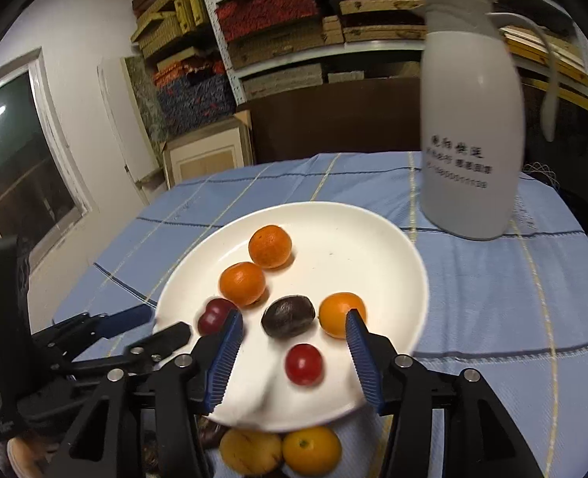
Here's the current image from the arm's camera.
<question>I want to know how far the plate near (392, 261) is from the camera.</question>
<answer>The plate near (392, 261) sits 21.6 centimeters from the camera.</answer>
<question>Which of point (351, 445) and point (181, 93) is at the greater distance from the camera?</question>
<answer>Of point (351, 445) and point (181, 93), the more remote from the camera is point (181, 93).</answer>
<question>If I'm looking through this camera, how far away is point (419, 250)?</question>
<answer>Measured from the camera, point (419, 250) is 24.4 centimeters away.</answer>
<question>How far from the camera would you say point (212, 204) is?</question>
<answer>As far as I can tell, point (212, 204) is 46.5 centimeters from the camera.</answer>
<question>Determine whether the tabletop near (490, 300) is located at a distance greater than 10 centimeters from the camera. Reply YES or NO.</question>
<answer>YES</answer>
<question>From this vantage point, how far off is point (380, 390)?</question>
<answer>The distance from the camera to point (380, 390) is 6.2 centimeters.</answer>
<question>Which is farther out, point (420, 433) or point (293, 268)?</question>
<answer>Of point (420, 433) and point (293, 268), the camera is farther from point (293, 268).</answer>
